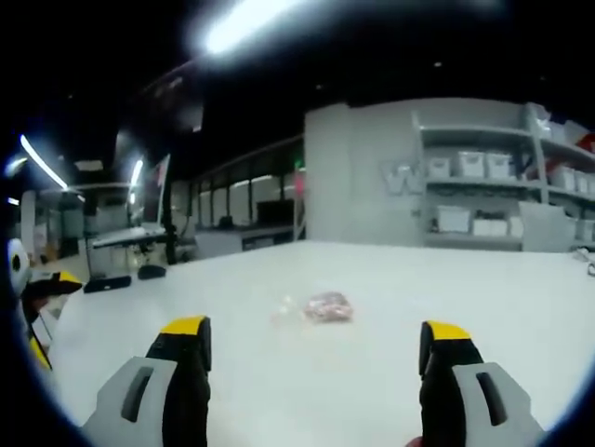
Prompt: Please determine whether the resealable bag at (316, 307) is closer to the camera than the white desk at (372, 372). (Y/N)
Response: N

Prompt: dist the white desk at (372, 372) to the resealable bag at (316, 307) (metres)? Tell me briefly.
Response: Looks like 0.14 meters.

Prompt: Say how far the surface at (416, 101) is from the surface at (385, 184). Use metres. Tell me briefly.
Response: Estimated: 1.42 meters.

